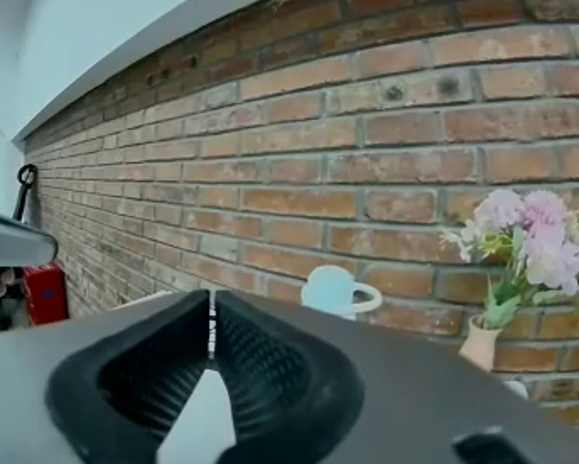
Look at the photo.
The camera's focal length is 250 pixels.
From this vantage point, how far off is pixel (267, 366), in centimetres?
Answer: About 9.1 centimeters from the camera.
Find out if pixel (235, 83) is farther than 20 centimeters from the camera
Reply YES or NO.
Answer: YES
Tell me the distance from the camera to pixel (248, 341). Give it in centimetres.
Answer: Its depth is about 9.8 centimeters.
Check whether the distance from the camera to pixel (129, 80) is below 30 centimeters. Reply YES or NO.
Answer: NO
Is it pixel (255, 351) or pixel (414, 24) that's closer to the camera?
Answer: Pixel (255, 351) is closer to the camera.
In this image, is pixel (119, 230) over 50 centimeters away from the camera? Reply YES or NO.
Answer: YES
Determine the distance from pixel (119, 230) to pixel (255, 351). Give it in centimetres.
Answer: Just about 87.2 centimeters.
